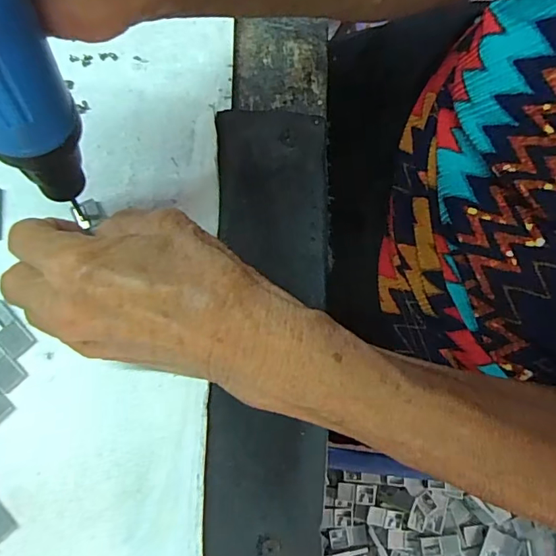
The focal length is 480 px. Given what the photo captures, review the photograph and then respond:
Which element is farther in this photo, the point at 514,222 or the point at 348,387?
the point at 514,222

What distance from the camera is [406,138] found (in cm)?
32.6

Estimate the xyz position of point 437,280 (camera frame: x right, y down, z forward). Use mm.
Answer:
(97, 1, 294)

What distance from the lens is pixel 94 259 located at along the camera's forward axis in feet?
0.547

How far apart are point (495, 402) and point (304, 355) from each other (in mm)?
84

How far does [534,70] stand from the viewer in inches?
8.74

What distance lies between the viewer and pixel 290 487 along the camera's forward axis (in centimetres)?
20.7

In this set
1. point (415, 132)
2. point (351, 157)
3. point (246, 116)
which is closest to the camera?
point (246, 116)

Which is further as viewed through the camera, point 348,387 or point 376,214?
point 376,214

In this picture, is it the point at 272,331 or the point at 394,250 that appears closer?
the point at 272,331

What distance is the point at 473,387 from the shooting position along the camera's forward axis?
0.656 feet

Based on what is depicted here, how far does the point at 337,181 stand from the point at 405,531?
275mm

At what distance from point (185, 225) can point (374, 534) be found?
0.951 feet

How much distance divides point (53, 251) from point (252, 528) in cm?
13.9

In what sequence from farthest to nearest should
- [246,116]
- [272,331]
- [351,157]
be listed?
[351,157] > [246,116] > [272,331]

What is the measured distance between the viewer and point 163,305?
17.0 cm

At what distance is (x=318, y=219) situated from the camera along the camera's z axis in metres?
0.235

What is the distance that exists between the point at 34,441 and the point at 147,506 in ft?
0.199

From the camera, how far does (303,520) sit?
0.204m

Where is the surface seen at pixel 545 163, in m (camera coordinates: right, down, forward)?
(0.125, -0.053, 0.229)

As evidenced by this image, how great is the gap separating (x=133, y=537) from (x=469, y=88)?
0.274m

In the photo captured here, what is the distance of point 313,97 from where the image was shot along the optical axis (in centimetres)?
26.3

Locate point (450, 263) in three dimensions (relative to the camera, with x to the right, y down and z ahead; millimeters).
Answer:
(101, -8, 282)
